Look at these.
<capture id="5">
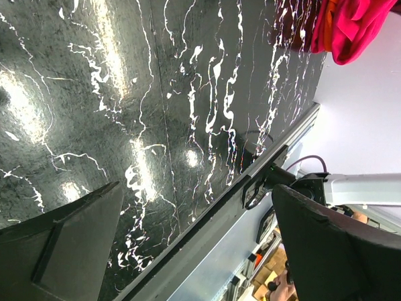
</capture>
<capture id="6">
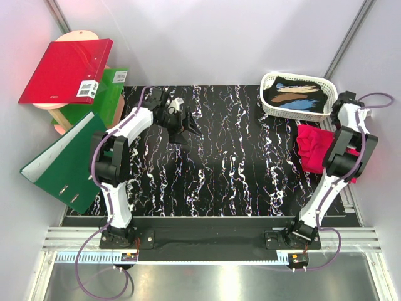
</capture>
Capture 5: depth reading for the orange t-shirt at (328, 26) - 18.7 inches.
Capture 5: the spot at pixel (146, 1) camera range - 8.1 inches.
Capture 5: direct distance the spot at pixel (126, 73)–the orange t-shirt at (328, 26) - 16.6 inches.
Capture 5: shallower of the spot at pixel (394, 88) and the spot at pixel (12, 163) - The spot at pixel (12, 163).
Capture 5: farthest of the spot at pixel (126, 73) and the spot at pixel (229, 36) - The spot at pixel (229, 36).
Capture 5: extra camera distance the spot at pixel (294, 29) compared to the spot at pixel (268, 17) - 2.9 inches.
